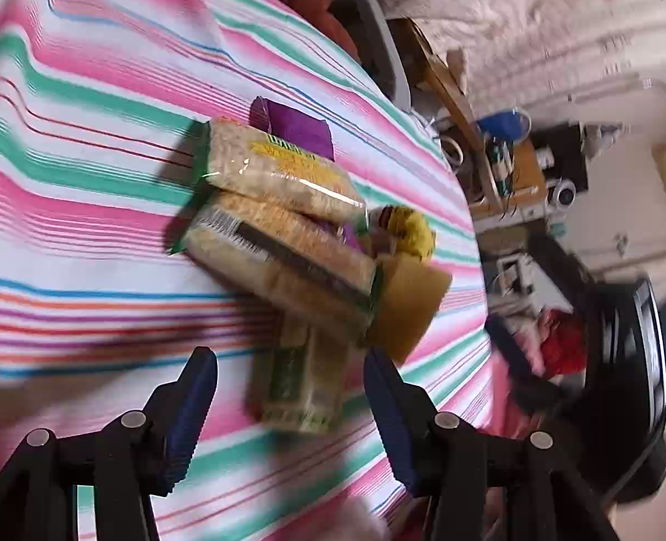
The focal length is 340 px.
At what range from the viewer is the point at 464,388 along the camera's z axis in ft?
1.491

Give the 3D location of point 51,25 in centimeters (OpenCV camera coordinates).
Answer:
(-13.9, -12.8, 9.3)

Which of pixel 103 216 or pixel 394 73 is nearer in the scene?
pixel 103 216

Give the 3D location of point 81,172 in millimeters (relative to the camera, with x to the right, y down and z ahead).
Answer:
(-108, -43, 113)

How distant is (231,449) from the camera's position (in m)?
0.148

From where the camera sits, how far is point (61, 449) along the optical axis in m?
0.054

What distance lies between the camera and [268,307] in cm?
19.0

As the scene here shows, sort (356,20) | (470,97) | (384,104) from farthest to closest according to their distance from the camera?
1. (470,97)
2. (356,20)
3. (384,104)

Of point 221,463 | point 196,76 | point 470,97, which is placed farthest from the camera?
point 470,97

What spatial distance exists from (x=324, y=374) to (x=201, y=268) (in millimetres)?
83

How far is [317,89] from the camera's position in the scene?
0.281m

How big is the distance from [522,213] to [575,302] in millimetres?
2261

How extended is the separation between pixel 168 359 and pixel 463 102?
1245 millimetres

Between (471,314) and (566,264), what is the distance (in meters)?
0.425

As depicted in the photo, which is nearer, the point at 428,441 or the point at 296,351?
the point at 428,441

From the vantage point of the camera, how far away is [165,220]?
0.483 feet

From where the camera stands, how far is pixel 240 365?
166mm

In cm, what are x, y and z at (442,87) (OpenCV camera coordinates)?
(31.0, -48.5, 78.8)

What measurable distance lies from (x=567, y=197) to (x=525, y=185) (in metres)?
0.547

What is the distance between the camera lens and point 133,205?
134mm

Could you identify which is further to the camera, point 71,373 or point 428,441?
point 71,373

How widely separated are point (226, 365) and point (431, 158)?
0.488m

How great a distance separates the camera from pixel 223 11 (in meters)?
0.201
